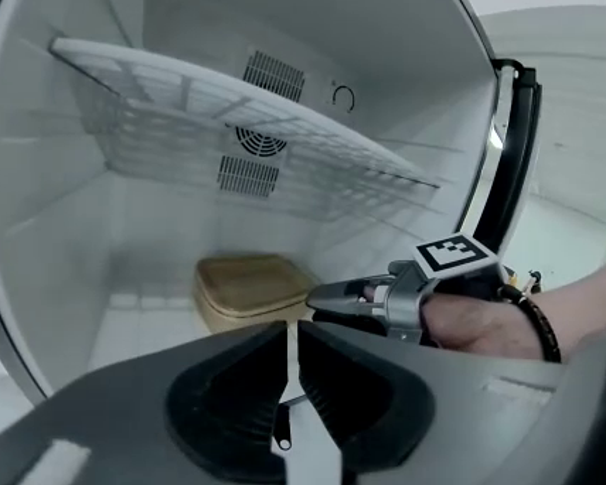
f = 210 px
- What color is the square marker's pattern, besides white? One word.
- Black
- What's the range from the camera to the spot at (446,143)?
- 23 centimeters
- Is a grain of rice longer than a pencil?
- No, a grain of rice is much shorter than a pencil.
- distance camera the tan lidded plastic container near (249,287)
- 26 centimeters
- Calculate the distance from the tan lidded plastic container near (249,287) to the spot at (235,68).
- 28 centimeters
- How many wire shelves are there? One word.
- One
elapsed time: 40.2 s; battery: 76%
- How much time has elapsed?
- 40.2 s
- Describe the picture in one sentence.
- A gripper's view into a white fridge-like compartment with a wire shelf, a tan lidded container at the bottom, and a hand with a second gripper reaching in from the right.
